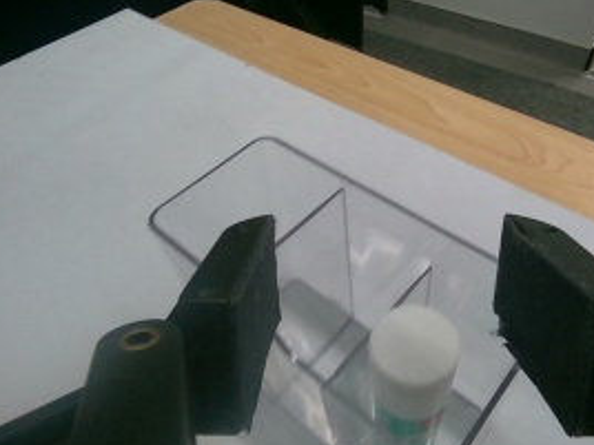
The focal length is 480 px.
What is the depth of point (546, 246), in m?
0.086
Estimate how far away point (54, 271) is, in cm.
28.7
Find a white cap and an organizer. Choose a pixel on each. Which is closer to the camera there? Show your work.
White cap: at (415, 339), depth ≈ 13.5 cm
Organizer: at (366, 260), depth ≈ 20.7 cm
Depths: 13.5 < 20.7
Answer: white cap
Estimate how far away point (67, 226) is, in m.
0.310
